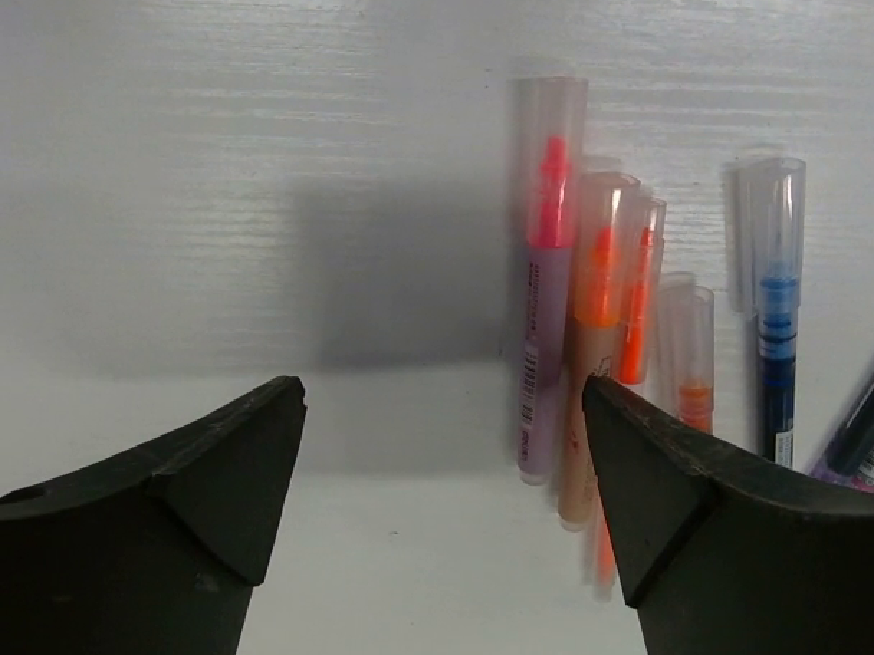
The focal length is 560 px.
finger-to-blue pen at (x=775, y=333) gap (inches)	3.7
